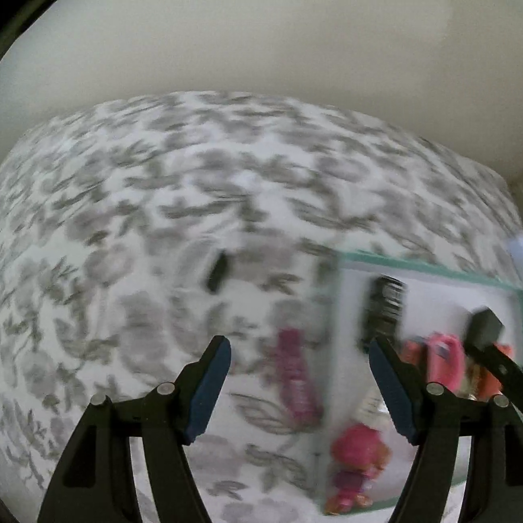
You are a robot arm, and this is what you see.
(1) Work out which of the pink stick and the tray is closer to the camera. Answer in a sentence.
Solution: Of the pink stick and the tray, the camera is closer to the pink stick.
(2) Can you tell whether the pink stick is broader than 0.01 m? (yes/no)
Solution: yes
